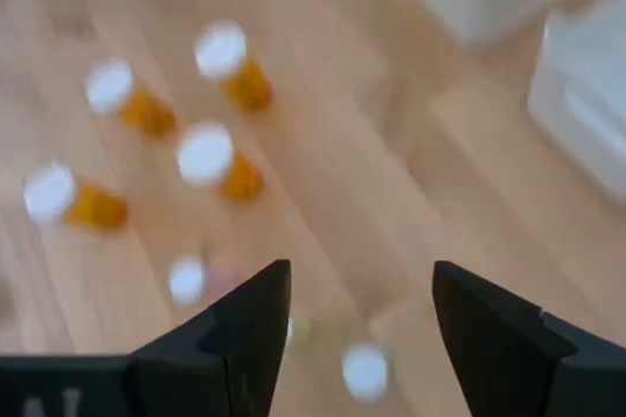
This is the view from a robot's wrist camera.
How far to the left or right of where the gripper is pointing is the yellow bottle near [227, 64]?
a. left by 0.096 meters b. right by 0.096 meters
a

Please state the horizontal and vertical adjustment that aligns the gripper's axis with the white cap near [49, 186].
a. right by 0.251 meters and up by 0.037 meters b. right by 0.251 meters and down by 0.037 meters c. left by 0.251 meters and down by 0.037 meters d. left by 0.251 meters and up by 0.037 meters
c

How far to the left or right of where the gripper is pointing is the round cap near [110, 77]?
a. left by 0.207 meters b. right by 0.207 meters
a

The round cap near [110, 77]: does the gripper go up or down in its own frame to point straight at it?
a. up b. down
a

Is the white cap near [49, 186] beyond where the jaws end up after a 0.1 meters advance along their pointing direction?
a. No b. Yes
b

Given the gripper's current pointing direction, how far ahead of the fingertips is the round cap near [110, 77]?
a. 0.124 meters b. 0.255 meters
b

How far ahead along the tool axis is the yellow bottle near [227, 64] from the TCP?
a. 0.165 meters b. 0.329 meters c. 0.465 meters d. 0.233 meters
d

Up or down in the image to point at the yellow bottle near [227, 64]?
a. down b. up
b

